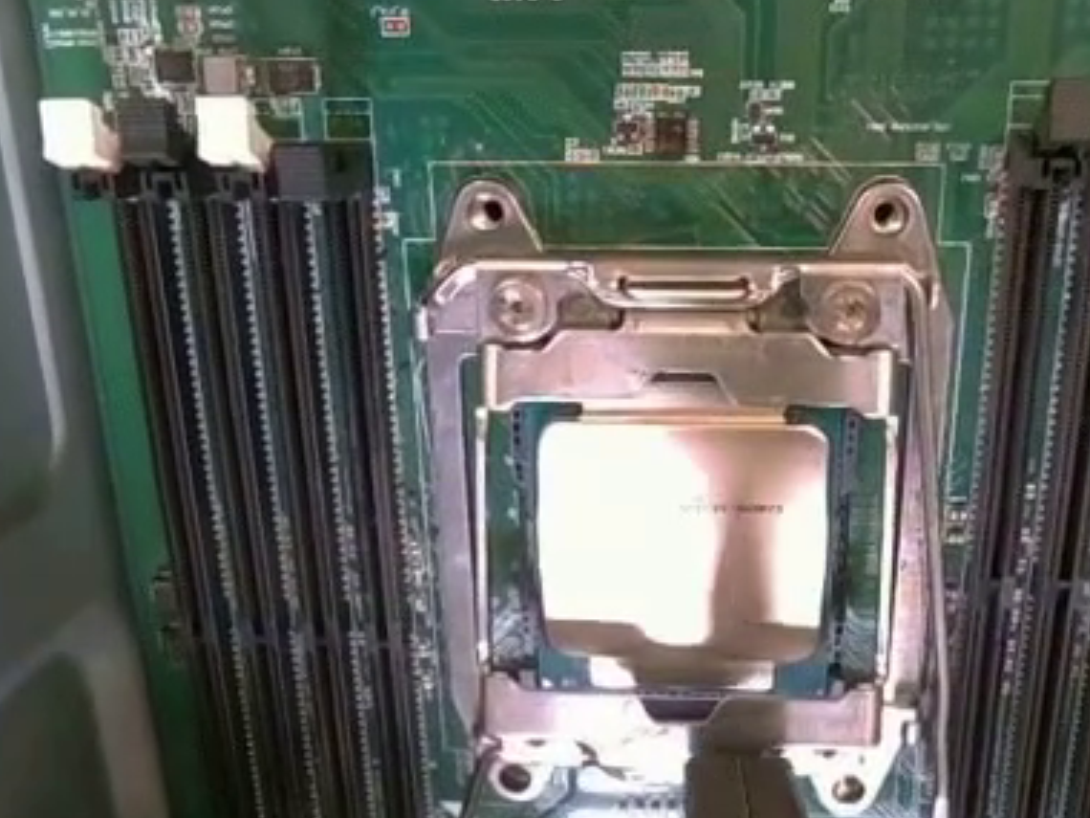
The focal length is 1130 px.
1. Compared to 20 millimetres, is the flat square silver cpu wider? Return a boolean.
true
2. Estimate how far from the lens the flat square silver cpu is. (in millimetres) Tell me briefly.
It's about 165 millimetres away.
